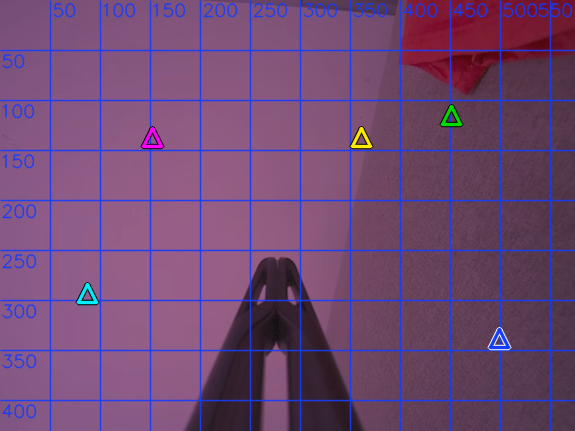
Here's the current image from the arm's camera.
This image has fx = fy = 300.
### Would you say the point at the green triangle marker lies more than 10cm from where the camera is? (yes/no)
Yes.

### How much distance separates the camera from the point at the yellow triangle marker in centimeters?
61.3cm.

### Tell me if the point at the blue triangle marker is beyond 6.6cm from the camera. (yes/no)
Yes.

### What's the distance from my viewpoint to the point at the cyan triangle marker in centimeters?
66.7cm.

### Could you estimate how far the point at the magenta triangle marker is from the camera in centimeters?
59.4cm.

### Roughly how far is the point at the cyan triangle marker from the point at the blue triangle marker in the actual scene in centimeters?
79.3cm.

